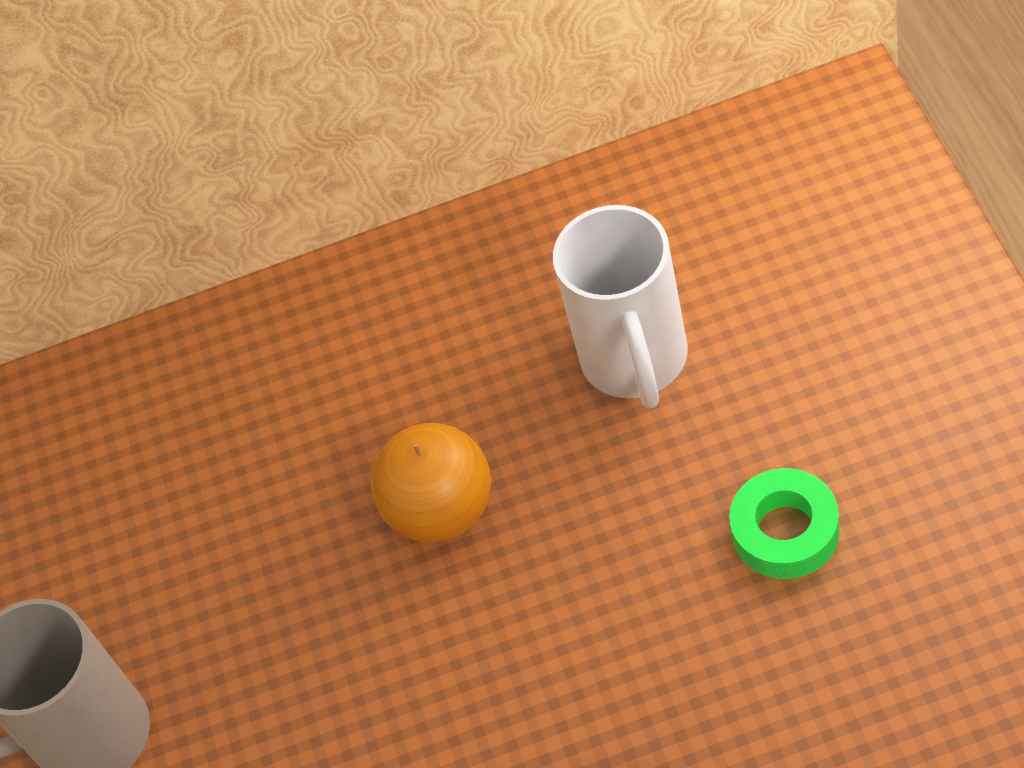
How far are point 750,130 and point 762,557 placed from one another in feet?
1.061

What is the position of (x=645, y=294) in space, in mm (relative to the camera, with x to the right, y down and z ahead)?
(75, -50, 1142)

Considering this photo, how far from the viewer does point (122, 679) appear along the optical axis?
112.7cm

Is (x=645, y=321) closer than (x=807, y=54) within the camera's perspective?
Yes

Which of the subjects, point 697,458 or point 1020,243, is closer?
point 697,458

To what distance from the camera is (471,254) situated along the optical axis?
130.3 centimetres

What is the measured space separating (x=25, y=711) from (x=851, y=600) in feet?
1.476

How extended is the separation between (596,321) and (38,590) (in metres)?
0.375

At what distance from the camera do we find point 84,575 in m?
1.222

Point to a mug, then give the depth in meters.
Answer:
[630,318], 1.144 meters

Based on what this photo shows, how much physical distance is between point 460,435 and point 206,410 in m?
0.194

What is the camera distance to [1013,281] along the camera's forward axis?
1220mm

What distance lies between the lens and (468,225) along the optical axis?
131.7 centimetres

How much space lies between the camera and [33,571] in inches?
48.44

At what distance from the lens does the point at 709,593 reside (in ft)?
3.749

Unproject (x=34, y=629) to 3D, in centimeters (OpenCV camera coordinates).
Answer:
(-26.3, 13.5, 111.9)

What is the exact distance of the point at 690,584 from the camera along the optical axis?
3.766 ft

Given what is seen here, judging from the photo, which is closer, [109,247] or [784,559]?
[784,559]
